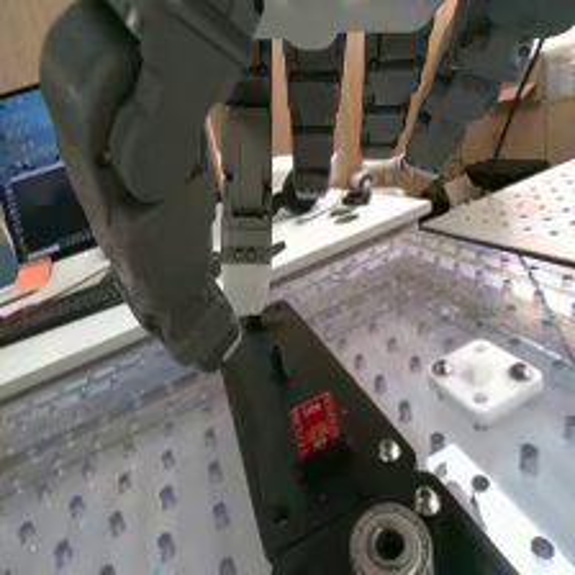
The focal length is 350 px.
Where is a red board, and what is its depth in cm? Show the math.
Position in the image: (314, 422)
Edges: (293, 430), (338, 419)
Span in the image = √((338 - 293)² + (430 - 419)²) = 46 px
Physical span ≈ 2.1 cm
Depth = focal length · physical span / span in the image = 350 · 2.1 / 46 = 16.0 cm
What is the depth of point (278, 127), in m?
2.33
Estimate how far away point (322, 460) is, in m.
0.15
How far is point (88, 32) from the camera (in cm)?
6.2
